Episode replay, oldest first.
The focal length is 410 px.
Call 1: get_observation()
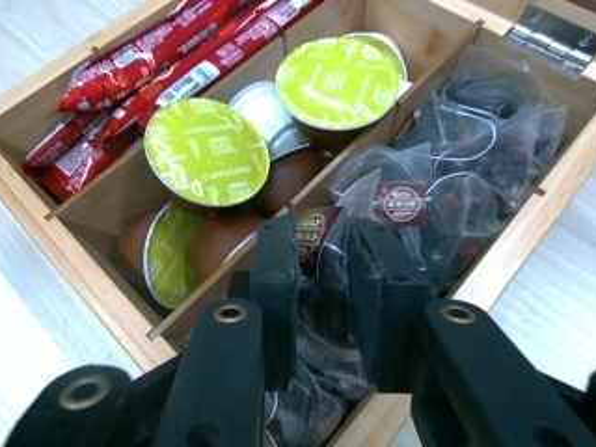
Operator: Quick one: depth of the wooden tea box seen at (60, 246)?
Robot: 0.156 m
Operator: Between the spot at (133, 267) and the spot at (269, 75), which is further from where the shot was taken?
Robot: the spot at (269, 75)
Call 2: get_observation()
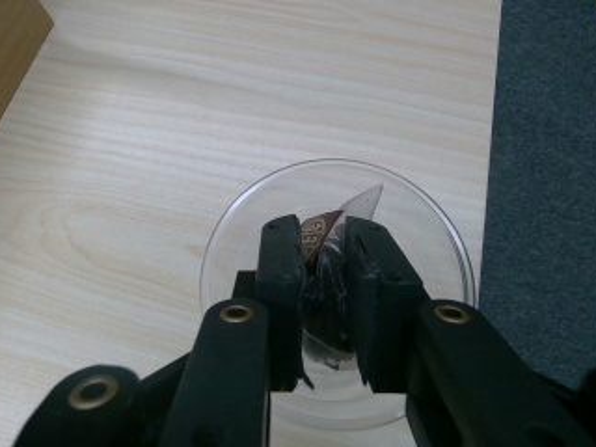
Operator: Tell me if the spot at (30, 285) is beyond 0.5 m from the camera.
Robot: no
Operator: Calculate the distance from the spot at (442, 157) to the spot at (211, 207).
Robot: 0.128 m
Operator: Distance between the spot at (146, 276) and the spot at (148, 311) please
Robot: 0.018 m
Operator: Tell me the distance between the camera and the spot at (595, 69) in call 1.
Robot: 0.188 m
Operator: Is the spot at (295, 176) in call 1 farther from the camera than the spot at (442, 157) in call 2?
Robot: no
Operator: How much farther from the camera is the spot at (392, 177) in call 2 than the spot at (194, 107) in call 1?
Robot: 0.044 m
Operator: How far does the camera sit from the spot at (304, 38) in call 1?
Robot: 0.219 m
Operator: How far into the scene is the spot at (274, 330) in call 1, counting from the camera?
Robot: 0.078 m
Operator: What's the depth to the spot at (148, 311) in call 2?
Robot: 0.195 m
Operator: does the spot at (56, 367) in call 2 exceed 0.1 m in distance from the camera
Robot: yes
